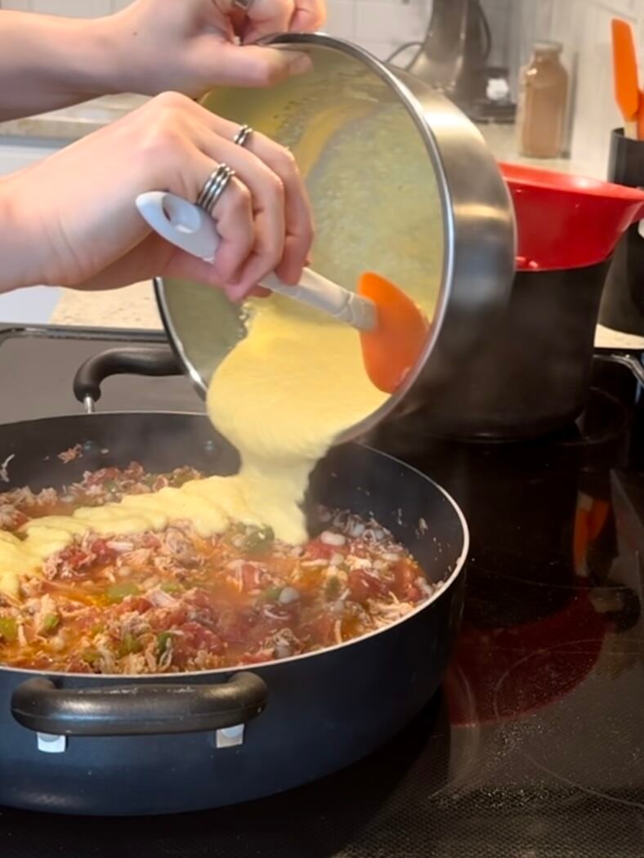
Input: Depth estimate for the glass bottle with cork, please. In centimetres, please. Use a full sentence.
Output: The glass bottle with cork sits 187.3 centimetres from the camera.
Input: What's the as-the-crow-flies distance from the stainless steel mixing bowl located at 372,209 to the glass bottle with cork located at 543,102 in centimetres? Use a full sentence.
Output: distance from the stainless steel mixing bowl located at 372,209 to the glass bottle with cork located at 543,102 is roughly 83.2 centimetres
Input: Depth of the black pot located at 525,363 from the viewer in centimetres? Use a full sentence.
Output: The black pot located at 525,363 has a depth from the camera of 117.7 centimetres.
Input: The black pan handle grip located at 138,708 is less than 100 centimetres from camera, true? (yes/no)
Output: yes
